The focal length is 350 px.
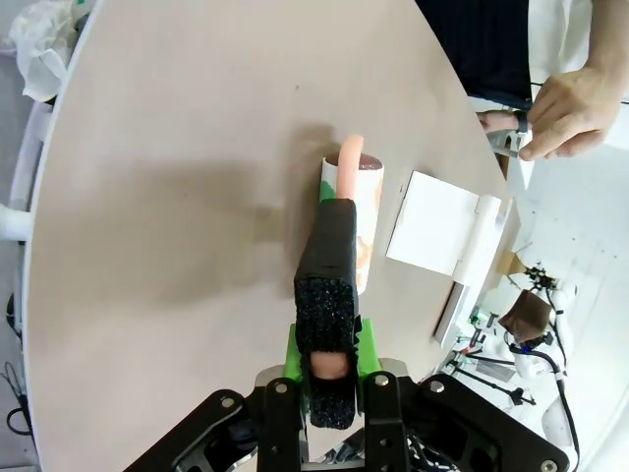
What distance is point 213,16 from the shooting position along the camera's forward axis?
0.142 m

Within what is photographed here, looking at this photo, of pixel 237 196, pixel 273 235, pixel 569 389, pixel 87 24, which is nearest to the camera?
pixel 87 24

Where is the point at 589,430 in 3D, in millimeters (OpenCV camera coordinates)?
(3013, 1980, 2826)

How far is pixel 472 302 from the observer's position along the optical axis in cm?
106.9

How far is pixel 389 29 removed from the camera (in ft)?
0.823

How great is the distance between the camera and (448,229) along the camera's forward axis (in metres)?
0.391

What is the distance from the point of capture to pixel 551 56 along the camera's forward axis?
440 mm

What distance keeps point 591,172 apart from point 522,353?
3.687 metres

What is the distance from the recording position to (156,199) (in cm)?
16.2

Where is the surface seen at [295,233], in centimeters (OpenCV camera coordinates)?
(-2.0, -1.5, 25.9)

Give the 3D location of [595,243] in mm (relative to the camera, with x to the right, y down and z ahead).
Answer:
(3155, -128, 3251)

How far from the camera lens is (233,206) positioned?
8.01 inches

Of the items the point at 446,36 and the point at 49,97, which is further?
the point at 446,36

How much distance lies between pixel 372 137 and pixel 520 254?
13.698ft

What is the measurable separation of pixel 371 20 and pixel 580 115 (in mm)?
219

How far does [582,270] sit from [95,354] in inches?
173.64

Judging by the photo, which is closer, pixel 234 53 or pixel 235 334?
pixel 234 53

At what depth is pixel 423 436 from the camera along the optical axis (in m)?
0.101

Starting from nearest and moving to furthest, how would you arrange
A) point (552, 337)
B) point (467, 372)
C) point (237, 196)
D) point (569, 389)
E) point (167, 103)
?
point (167, 103) → point (237, 196) → point (552, 337) → point (467, 372) → point (569, 389)

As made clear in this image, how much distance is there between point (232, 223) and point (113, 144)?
0.294 feet

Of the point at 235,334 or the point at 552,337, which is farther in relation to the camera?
the point at 552,337

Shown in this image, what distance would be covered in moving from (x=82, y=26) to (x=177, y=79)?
0.182ft

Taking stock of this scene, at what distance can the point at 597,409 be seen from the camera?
2.841 meters
